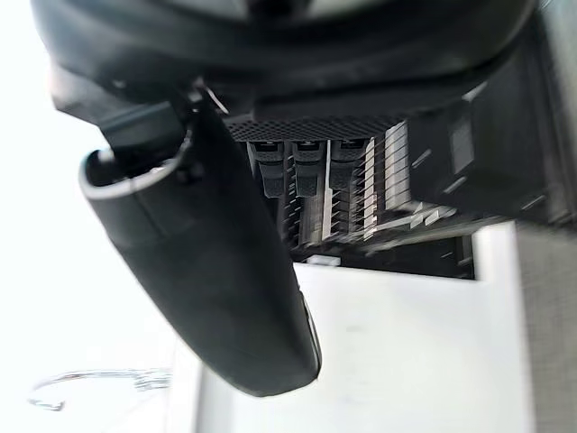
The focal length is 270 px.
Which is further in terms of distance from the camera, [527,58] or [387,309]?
[387,309]

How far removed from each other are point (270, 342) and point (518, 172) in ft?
1.016

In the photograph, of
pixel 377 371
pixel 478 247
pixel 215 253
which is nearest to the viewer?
pixel 215 253

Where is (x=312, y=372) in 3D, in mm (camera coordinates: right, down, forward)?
(6, 48, 87)

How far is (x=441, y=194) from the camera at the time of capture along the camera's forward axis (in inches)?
9.12

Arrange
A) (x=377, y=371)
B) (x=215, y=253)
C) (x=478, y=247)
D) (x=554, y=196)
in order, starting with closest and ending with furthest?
(x=215, y=253) → (x=554, y=196) → (x=377, y=371) → (x=478, y=247)

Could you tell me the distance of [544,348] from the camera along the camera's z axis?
62.2cm

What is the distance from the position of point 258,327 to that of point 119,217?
0.133 feet

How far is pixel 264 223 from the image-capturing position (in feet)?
0.214

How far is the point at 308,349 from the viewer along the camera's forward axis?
8.5 cm

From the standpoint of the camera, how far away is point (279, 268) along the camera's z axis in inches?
2.74

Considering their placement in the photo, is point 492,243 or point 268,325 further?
point 492,243

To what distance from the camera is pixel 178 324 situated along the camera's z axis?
0.065 metres

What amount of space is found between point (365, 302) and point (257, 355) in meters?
0.520

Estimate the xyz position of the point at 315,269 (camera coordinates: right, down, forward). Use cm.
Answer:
(4.4, 9.2, 53.0)

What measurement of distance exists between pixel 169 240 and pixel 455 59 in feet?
0.200

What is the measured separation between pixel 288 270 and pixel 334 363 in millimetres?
501

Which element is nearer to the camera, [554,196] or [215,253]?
[215,253]

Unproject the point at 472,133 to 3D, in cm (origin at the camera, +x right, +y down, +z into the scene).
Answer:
(17.0, -8.4, 25.6)

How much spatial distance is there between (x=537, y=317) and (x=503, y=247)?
0.594 feet

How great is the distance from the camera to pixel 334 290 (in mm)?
535

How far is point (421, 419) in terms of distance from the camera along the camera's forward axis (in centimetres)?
53.7

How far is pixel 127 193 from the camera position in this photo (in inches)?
1.83
